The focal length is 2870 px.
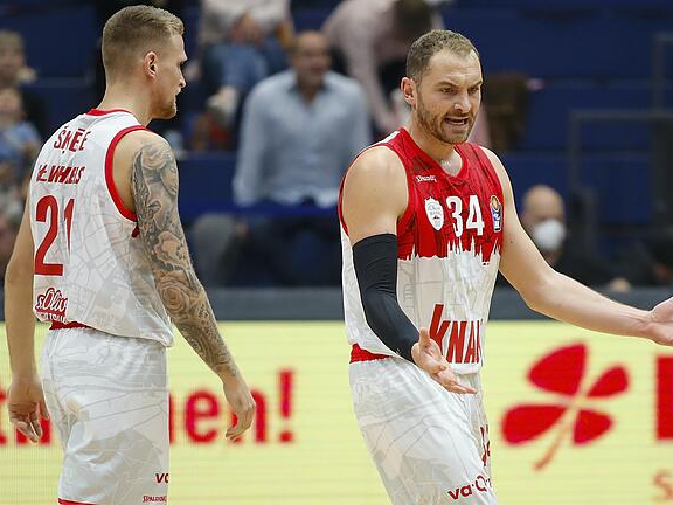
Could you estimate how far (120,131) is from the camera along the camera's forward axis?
29.4ft

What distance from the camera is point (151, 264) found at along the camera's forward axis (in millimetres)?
8803

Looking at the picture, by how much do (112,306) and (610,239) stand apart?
43.0ft

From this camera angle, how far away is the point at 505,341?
46.3 ft

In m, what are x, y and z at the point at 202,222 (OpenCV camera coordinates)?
(-0.82, -0.18, 17.61)

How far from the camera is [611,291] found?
1480 centimetres

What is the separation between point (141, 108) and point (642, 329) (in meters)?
1.79

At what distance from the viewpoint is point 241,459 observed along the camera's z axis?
45.0 feet

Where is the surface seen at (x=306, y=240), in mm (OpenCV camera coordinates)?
(-182, -75, 17515)

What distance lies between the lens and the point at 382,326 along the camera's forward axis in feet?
28.7

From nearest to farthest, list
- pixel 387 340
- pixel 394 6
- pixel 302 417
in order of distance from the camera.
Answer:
pixel 387 340 < pixel 302 417 < pixel 394 6

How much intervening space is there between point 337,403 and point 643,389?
154 cm

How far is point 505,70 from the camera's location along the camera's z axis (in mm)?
23082

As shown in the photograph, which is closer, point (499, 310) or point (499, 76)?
point (499, 310)

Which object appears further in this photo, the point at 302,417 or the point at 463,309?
the point at 302,417

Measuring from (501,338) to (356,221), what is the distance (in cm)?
503

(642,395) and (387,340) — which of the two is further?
(642,395)

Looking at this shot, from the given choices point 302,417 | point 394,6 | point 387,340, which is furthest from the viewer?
point 394,6

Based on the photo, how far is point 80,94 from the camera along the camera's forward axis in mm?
20746

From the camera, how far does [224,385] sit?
904 cm

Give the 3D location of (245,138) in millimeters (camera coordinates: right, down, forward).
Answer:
(-586, -737, 18545)

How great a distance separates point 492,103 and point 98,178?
1204cm

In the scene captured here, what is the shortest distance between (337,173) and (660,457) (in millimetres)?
5188
